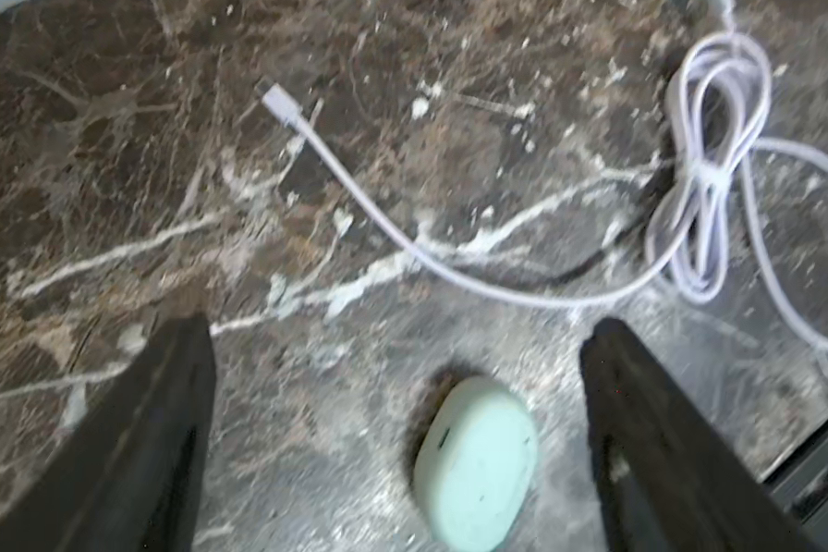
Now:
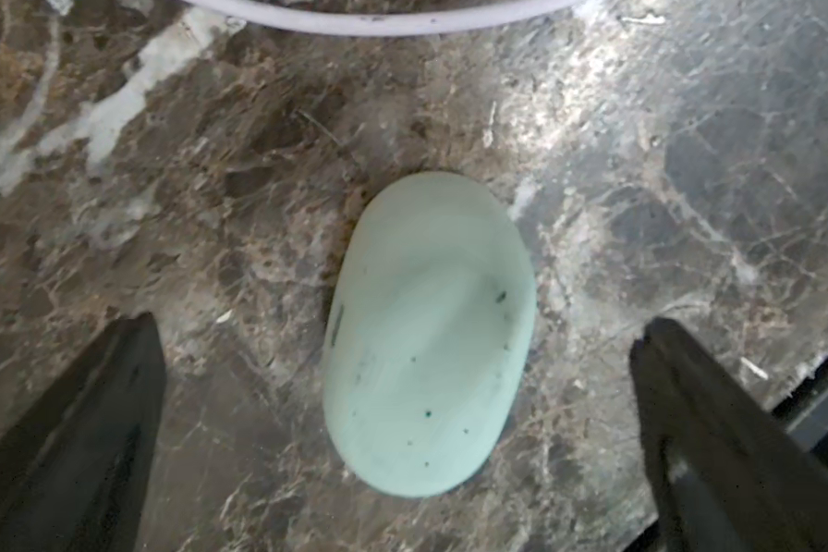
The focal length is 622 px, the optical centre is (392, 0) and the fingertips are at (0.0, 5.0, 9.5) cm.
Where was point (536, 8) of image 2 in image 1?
[553, 304]
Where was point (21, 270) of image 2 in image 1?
[270, 366]
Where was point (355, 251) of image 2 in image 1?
[451, 405]
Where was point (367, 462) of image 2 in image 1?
[446, 521]
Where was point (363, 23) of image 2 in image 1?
[477, 285]
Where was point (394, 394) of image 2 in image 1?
[468, 481]
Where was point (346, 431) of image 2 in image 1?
[439, 499]
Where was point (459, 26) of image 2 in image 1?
[524, 301]
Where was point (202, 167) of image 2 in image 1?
[378, 337]
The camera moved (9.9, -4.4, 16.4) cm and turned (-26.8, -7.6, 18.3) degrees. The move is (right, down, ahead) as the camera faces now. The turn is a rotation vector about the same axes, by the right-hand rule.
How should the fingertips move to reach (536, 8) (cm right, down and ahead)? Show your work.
In image 1: (553, 304)
Lens distortion: small
With the camera's turn undone = (553, 304) rotated by (26.8, 7.6, -18.3) degrees = (666, -72)
Shift in x = 666 - 536 = 130 px
Pixels from centre = 666 - 392 = 274 px
Depth = (focal length * move right - pixels from centre * move ahead) / shift = (622 * 9.9 - 274 * 16.4) / 130 = (6157.8 - 4493.6) / 130 = 1664.2 / 130 = 12.8 cm
Right of the camera = (x - centre x) * depth / focal length = (536 - 392) * 12.8 / 622 = 3.0 cm
Down from the camera = (y - centre y) * depth / focal length = (8 - 0) * 12.8 / 622 = 0.2 cm
Offset = (right, down, depth) - fingertips = (3.0, 0.2, 12.8) - (0.0, 5.0, 9.5) = (3.0, -4.8, 3.3) cm
If I closed now, would that point be between the fingertips? no
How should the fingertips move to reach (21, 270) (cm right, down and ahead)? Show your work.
In image 1: (270, 366)
Lens distortion: small
With the camera's turn undone = (270, 366) rotated by (26.8, 7.6, -18.3) degrees = (426, 46)
Shift in x = 426 - 21 = 405 px
Pixels from centre = 426 - 392 = 34 px
Depth = (focal length * move right - pixels from centre * move ahead) / shift = (622 * 9.9 - 34 * 16.4) / 405 = (6157.8 - 557.6) / 405 = 5600.2 / 405 = 13.8 cm
Right of the camera: about -8.3 cm
Down from the camera: about 5.6 cm
Offset = (right, down, depth) - fingertips = (-8.3, 5.6, 13.8) - (0.0, 5.0, 9.5) = (-8.3, 0.6, 4.3) cm
If I closed now, would that point be between the fingertips? no
